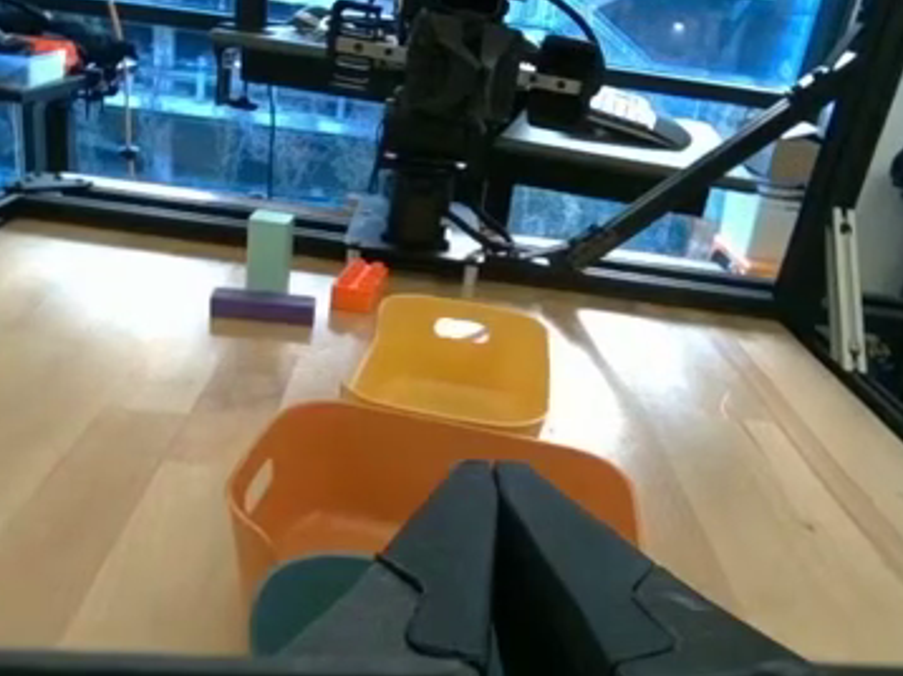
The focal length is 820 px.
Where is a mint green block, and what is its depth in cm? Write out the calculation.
Position in the image: (271, 223)
Edge pixels: (267, 291), (271, 210)
Span in pixels = sqrt((271 - 267)^2 + (291 - 210)^2) = 81 px
Actual span ≈ 6.1 cm
Depth = focal length * actual span / span in pixels = 820 * 6.1 / 81 = 61.8 cm
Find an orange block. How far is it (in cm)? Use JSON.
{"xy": [361, 283], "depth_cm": 65.8}
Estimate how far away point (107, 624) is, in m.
0.319
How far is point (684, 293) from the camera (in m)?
0.763
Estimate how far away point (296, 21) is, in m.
1.308
